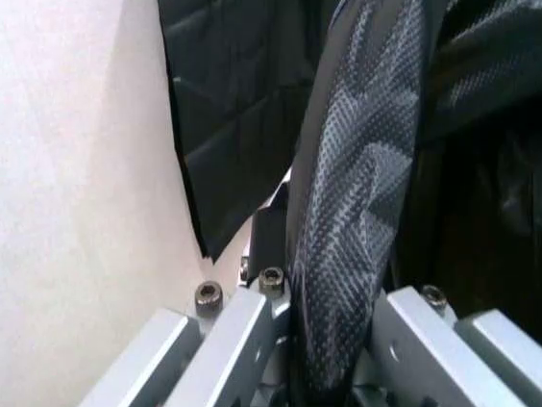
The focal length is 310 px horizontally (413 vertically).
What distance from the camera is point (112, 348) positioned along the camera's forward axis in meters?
0.44

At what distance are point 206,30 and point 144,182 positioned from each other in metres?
0.16

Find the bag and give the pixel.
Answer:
[356, 210]

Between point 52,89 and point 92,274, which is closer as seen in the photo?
point 52,89

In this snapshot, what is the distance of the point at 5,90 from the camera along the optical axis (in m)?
0.28

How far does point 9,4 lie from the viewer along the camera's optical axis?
0.872 feet

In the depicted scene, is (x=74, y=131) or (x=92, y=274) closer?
(x=74, y=131)

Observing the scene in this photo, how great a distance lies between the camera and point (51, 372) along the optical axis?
40.5cm

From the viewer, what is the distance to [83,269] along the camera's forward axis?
14.87 inches

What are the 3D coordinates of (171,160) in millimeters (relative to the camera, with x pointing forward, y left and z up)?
(386, 124, 40)

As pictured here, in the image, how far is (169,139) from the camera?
376mm

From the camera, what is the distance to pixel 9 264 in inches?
13.20

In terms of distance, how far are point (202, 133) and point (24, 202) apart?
19.4cm

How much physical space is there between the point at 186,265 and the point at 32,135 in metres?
0.22

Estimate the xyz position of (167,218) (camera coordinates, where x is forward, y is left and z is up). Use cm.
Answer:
(41.0, 13.6, -1.5)

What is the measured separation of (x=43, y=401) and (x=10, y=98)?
0.31 metres

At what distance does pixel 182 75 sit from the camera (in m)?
0.29
